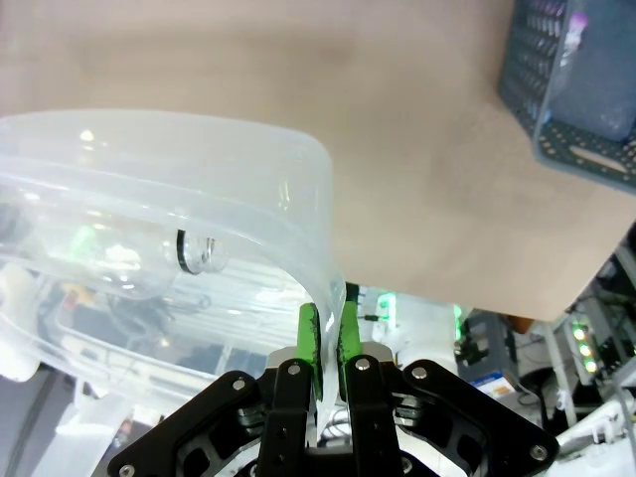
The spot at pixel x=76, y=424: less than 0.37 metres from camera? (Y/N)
N
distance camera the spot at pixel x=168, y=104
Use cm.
The camera is 36.9 centimetres from the spot at pixel x=168, y=104.
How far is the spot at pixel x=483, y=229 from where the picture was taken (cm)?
43.3 centimetres or so.
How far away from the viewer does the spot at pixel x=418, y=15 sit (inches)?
Estimated at 11.1 inches.
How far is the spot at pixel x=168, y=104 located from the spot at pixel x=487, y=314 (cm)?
It's about 178.1 centimetres.
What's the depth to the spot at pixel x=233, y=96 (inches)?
Roughly 14.1 inches.
